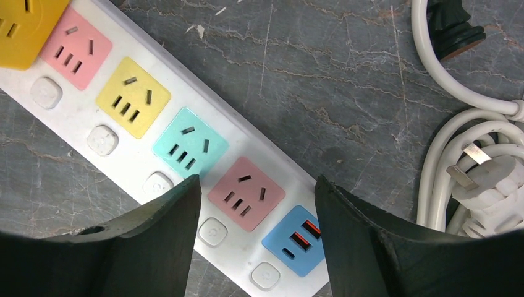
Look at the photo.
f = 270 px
Operator: Were the strip exchanged with an item placed at the very middle of the picture, in which direction, left or right, would the strip be carried? Return JSON.
Robot: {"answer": "right"}
Operator: Panning which way, right or left, would carry the strip out of view before it ever reaches the centre? Return JSON.
Robot: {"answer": "right"}
